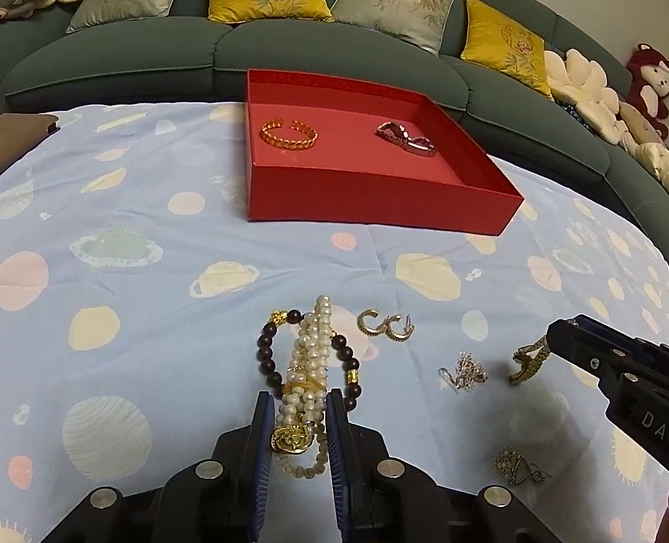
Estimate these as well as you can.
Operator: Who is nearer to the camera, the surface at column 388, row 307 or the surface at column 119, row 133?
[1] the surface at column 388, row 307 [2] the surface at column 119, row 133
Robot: 1
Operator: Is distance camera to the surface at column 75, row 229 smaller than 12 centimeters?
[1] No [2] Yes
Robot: 1
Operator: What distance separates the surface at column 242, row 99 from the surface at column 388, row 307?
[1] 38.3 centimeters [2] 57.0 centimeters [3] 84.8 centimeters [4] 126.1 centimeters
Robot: 3
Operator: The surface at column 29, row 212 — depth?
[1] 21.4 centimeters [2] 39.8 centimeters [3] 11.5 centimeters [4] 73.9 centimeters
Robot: 1
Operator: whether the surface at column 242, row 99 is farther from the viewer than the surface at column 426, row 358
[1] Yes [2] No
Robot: 1
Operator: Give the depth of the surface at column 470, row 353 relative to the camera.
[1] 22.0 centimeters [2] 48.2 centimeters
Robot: 1
